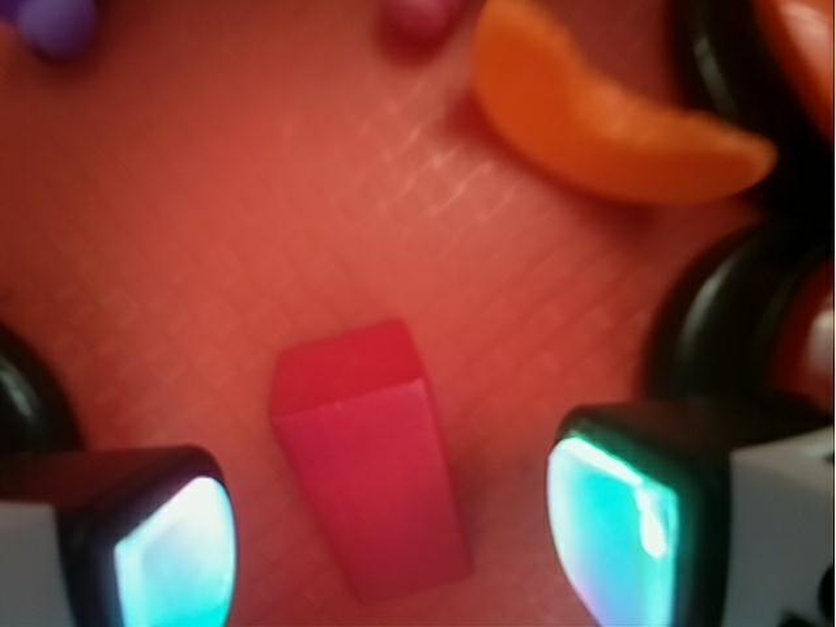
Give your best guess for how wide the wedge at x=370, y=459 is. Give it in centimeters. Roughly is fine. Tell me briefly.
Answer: In reality, the wedge at x=370, y=459 is 3 centimeters wide.
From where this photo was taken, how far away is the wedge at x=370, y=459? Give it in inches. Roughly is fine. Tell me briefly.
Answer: The distance between the lens and the wedge at x=370, y=459 is 3 inches.
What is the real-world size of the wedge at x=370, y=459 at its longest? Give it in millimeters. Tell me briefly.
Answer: Judging from the image, the wedge at x=370, y=459 is about 61 millimeters long.
